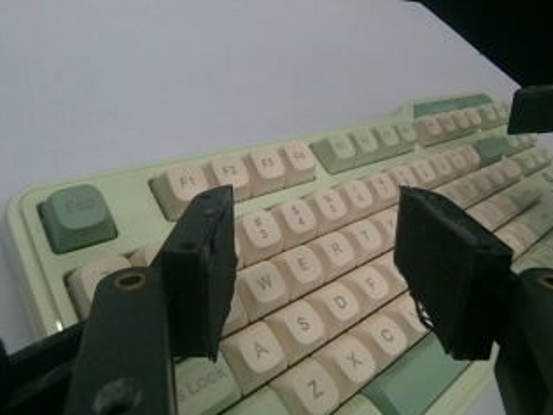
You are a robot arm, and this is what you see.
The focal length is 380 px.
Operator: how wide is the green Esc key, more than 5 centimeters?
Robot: Nope.
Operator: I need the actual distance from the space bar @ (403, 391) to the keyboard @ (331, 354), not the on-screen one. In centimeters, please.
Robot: 2.9
